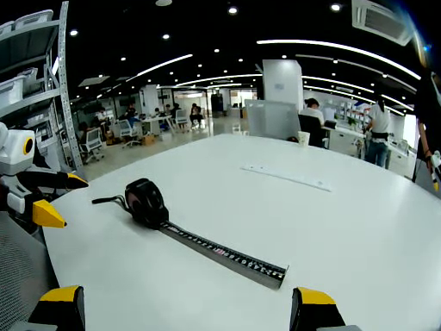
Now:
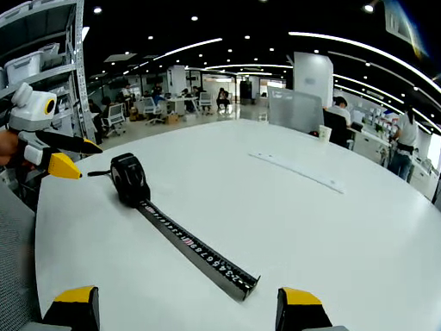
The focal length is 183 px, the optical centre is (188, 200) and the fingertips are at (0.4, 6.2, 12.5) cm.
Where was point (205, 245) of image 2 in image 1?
[235, 251]
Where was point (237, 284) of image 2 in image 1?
[272, 276]
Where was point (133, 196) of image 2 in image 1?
[152, 219]
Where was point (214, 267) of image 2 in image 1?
[250, 267]
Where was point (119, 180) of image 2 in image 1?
[138, 204]
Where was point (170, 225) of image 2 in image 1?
[199, 240]
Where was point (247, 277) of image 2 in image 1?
[277, 269]
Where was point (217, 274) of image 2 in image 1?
[253, 272]
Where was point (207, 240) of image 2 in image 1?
[234, 248]
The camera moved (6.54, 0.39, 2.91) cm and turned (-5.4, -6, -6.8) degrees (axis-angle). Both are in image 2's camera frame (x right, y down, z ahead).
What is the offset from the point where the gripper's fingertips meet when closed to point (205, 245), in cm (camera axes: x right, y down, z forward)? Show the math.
In image 1: (235, 251)
Lens distortion: small
Corrected for the turn = (235, 251) rotated by (5.4, 6, 6.8) degrees = (249, 240)
Shift in x = 249 - 205 = 44 px
Pixels from centre = 249 - 188 = 61 px
Depth = (focal length × move right - pixels from centre × move ahead) / shift = (183 × 6.54 - 61 × 2.91) / 44 = (1196.82 - 177.51) / 44 = 1019.31 / 44 = 23.2 cm
Right of the camera = (x - centre x) × depth / focal length = (205 - 188) × 23.2 / 183 = 2.2 cm
Down from the camera = (y - centre y) × depth / focal length = (245 - 200) × 23.2 / 183 = 5.7 cm
Offset = (right, down, depth) - fingertips = (2.2, 5.7, 23.2) - (0.4, 6.2, 12.5) = (1.8, -0.5, 10.7) cm
Between the fingers? no
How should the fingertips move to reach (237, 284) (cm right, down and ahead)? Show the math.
In image 1: (272, 276)
Lens distortion: too large to triangulate
Depth ≈ 17.0 cm
Right of the camera ≈ 5.0 cm
Down from the camera ≈ 8.6 cm
Offset = (right, down, depth) - fingertips = (5.0, 8.6, 17.0) - (0.4, 6.2, 12.5) = (4.6, 2.4, 4.5) cm
Between the fingers? no
